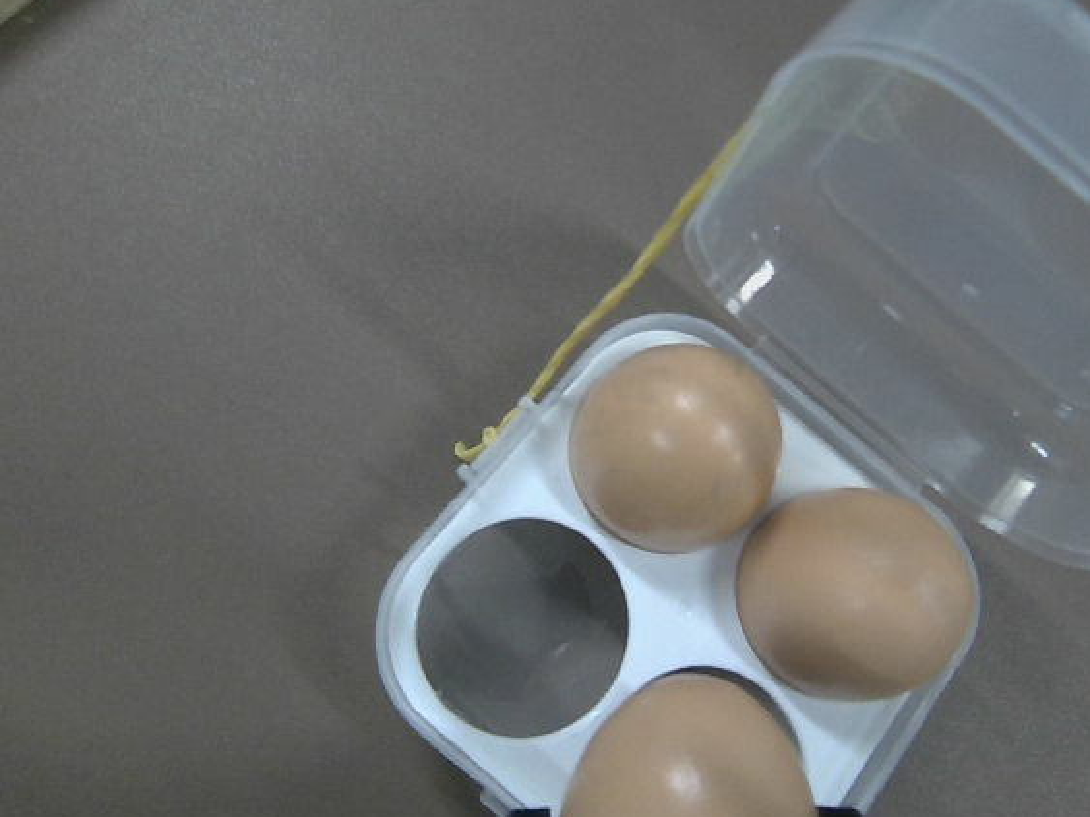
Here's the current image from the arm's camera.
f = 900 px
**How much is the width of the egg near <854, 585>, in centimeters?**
4.6 cm wide.

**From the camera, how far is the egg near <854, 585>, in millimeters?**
166 mm or so.

